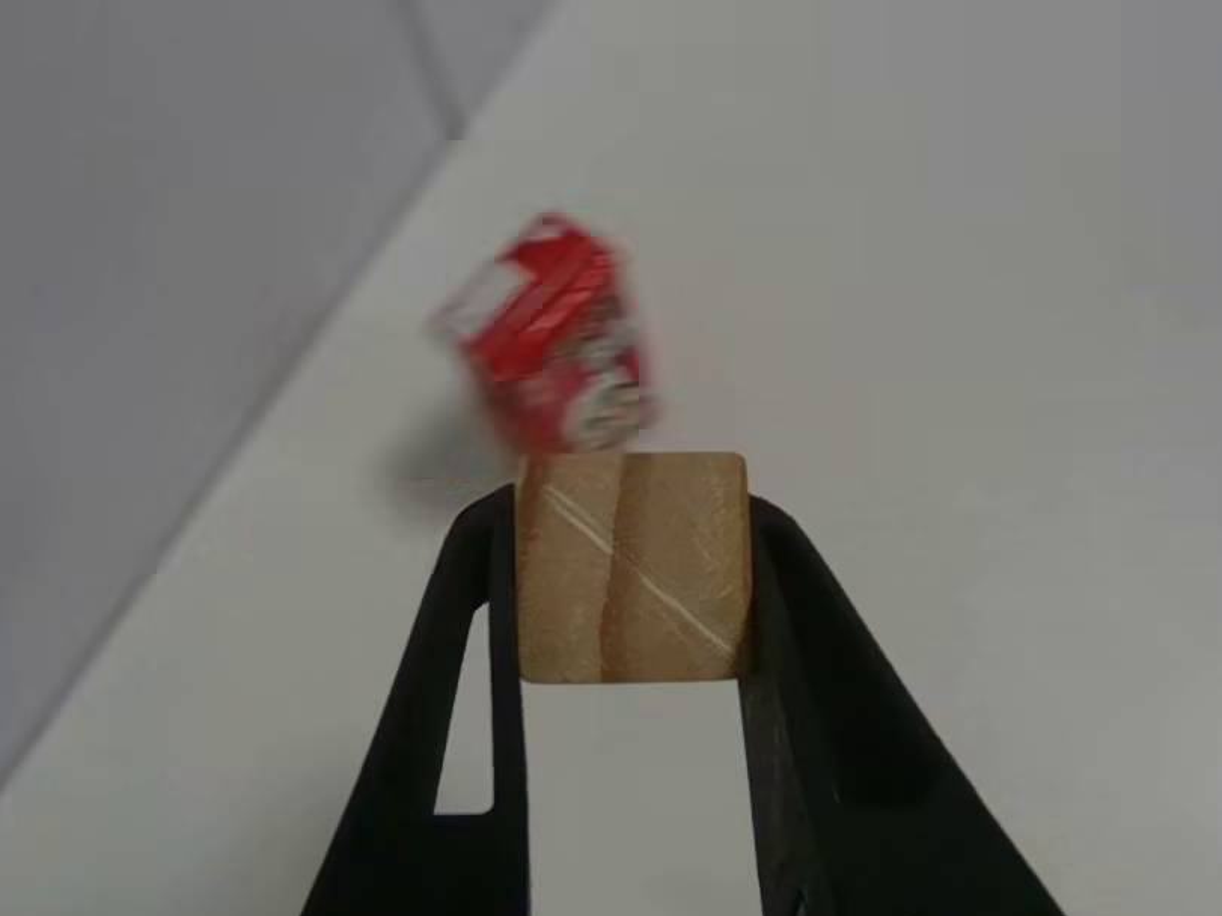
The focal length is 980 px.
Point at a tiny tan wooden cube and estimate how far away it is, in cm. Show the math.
Position in the image: (633, 520)
Edge pixels: (518, 570), (750, 564)
Size in pixels = √((750 - 518)² + (570 - 564)²) = 232 px
Actual size ≈ 2.2 cm
Depth = focal length × actual size / size in pixels = 980 × 2.2 / 232 = 9.3 cm
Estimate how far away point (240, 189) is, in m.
0.323
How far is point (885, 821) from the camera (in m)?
0.068
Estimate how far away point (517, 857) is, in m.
0.065
